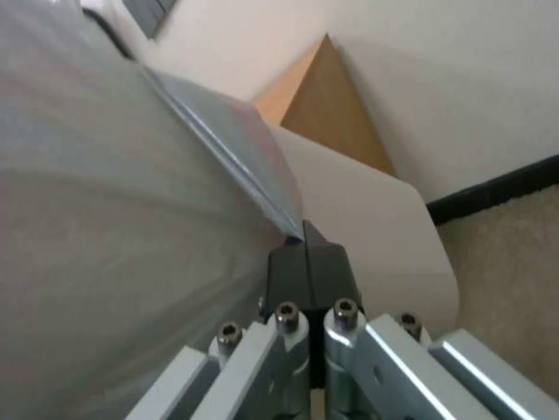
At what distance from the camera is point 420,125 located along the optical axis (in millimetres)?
615

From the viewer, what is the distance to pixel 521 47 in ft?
1.61

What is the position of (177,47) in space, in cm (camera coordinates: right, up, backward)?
(-25.1, 30.1, -72.5)

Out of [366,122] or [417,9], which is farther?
[366,122]

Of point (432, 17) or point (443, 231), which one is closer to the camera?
point (432, 17)

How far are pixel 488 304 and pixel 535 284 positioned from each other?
7.5 cm

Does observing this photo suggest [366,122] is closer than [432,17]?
No

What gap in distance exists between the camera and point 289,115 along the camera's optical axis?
1.349 ft

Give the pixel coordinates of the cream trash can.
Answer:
[378, 227]

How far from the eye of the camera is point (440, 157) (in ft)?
2.08

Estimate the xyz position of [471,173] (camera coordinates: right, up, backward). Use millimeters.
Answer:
(414, 59, -628)

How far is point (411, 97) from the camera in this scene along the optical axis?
0.59 metres

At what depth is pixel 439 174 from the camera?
65.5 cm

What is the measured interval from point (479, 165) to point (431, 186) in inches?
3.92

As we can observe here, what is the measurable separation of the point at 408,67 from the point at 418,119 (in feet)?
0.29

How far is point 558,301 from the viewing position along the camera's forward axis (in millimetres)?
470

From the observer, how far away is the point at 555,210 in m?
0.55

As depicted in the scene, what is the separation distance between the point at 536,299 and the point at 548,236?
0.10 metres
